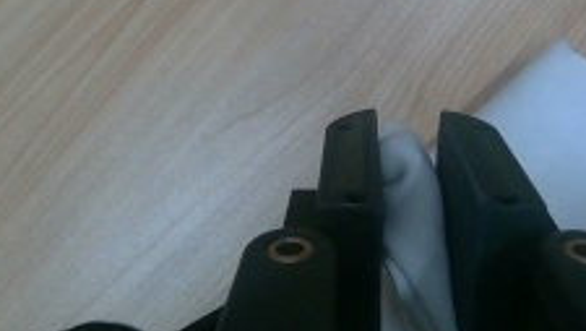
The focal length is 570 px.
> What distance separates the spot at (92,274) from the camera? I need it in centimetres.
19.8
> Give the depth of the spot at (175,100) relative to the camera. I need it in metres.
0.202
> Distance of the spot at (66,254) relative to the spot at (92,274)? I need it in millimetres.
12
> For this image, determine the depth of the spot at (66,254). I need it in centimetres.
20.2
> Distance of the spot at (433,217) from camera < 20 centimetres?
Yep.
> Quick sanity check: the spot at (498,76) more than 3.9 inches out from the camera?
Yep.
